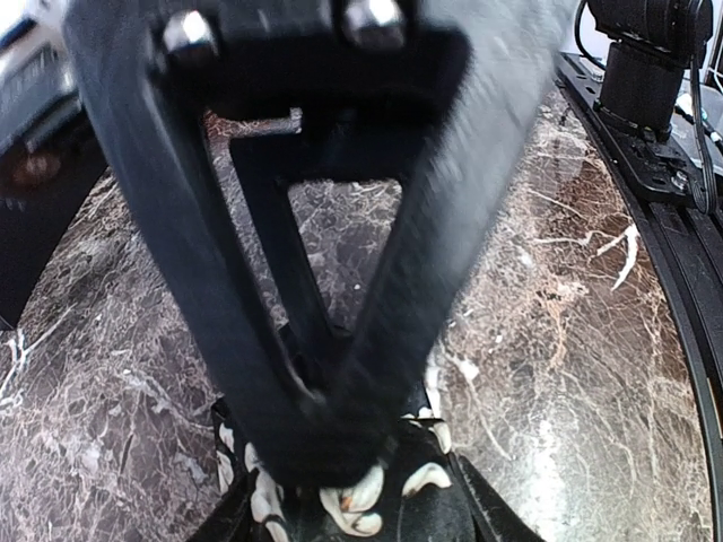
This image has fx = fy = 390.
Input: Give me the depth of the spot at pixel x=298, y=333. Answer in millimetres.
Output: approximately 104 millimetres
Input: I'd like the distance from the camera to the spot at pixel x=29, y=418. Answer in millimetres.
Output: approximately 135 millimetres
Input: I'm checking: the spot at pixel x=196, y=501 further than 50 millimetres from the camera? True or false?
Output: true
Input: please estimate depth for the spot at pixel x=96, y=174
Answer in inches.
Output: approximately 10.8 inches
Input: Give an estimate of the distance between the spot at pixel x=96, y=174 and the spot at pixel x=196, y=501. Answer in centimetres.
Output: approximately 28.2 centimetres
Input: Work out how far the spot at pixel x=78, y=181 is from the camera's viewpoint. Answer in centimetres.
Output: approximately 24.9 centimetres
